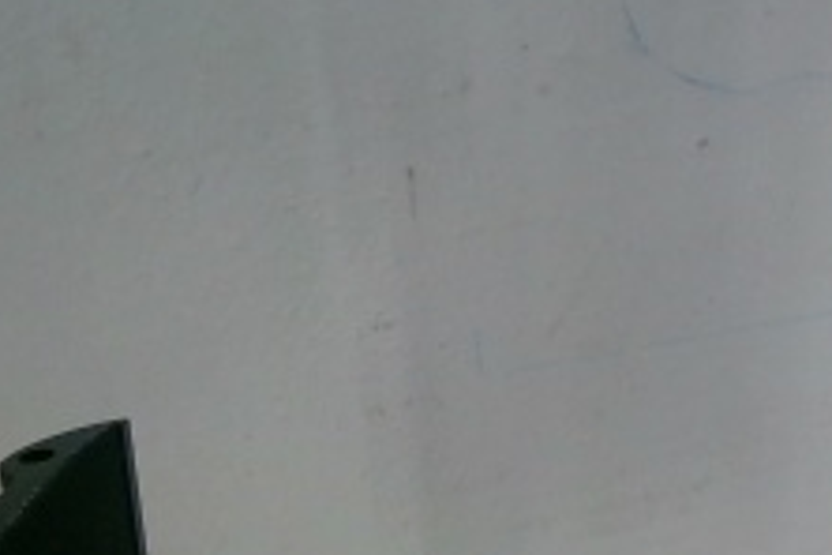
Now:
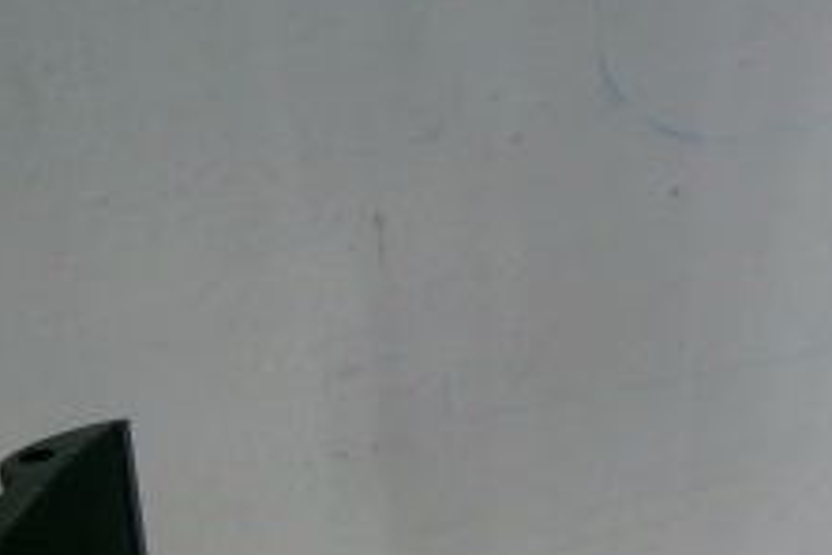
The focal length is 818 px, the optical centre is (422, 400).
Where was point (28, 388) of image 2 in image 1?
[72, 339]
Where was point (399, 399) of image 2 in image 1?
[431, 354]
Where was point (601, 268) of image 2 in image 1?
[631, 221]
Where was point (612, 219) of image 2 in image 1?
[641, 171]
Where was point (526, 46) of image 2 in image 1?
out of view
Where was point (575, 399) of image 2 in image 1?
[607, 355]
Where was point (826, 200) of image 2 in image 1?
out of view
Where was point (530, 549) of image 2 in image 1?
[564, 511]
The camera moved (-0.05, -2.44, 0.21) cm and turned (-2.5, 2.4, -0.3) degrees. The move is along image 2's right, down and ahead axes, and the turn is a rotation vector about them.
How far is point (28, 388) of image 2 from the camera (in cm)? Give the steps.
Match in image 1: (72, 339)
Lens distortion: small
With the camera's turn undone = (72, 339) rotated by (2.5, -2.4, 0.3) degrees = (29, 299)
Parallax in y = 299 − 388 = -89 px
Pixels from centre = 299 − 400 = -101 px
Depth = (focal length × move down − pixels from centre × move ahead) / parallax = (818 × (-2.44) − (-101) × 0.21) / (-89) = (-1995.92 − (-21.21)) / (-89) = -1974.71 / (-89) = 22.2 cm
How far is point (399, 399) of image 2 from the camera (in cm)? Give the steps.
Match in image 1: (431, 354)
Lens distortion: small
With the camera's turn undone = (431, 354) rotated by (2.5, -2.4, 0.3) degrees = (397, 318)
Parallax in y = 318 − 399 = -81 px
Pixels from centre = 318 − 400 = -82 px
Depth = (focal length × move down − pixels from centre × move ahead) / parallax = (818 × (-2.44) − (-82) × 0.21) / (-81) = (-1995.92 − (-17.22)) / (-81) = -1978.7 / (-81) = 24.4 cm
